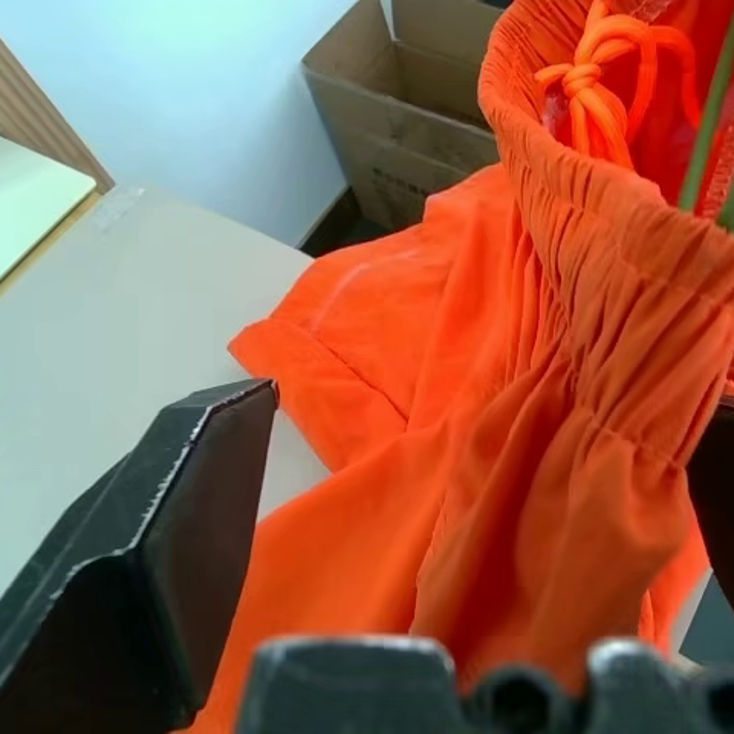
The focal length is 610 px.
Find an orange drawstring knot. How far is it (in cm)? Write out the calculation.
Position in the image: (604, 126)
Opposite edges: (569, 113), (687, 37)
Apparent size = sqrt((687 - 569)**2 + (113 - 37)**2) = 140 px
Real size ~ 2.7 cm
Depth = focal length * real size / apparent size = 610 * 2.7 / 140 = 11.8 cm
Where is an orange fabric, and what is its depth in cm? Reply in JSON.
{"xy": [557, 347], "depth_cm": 8.9}
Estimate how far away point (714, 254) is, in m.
0.07
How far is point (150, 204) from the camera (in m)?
0.41
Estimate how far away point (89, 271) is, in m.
0.39
